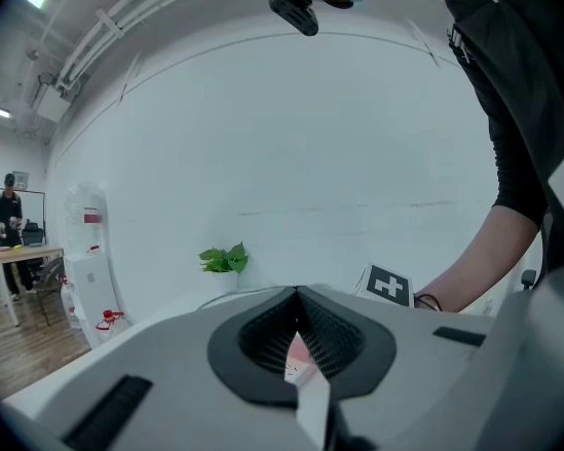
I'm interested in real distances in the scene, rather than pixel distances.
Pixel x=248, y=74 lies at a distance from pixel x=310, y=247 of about 0.899 m.
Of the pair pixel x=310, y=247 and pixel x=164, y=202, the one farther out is pixel x=164, y=202.
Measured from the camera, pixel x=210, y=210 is 0.651 m away.
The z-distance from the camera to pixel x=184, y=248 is 0.682 m.
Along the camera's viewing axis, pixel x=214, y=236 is 0.655 m out.
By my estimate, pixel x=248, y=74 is 0.580 m from the camera.
